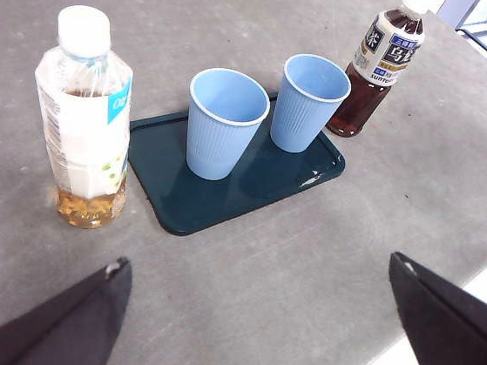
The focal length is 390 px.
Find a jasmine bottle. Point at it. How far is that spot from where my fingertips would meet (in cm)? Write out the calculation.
Where the fingertips would meet: pixel (265, 266), depth ≈ 12.3 cm
Jasmine bottle: pixel (85, 118), depth ≈ 27.5 cm
Ahead = object depth - fingertip depth = 27.5 - 12.3 = 15.2 cm
Right of the fingertips ≈ -12.3 cm
Down from the fingertips ≈ -6.6 cm
Total distance = sqrt(ahead^2 + right^2 + down^2) = sqrt(15.2^2 + (-12.3)^2 + (-6.6)^2) = 20.6 cm
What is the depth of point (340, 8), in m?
0.859
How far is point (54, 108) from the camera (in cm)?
27.0
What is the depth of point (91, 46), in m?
0.253
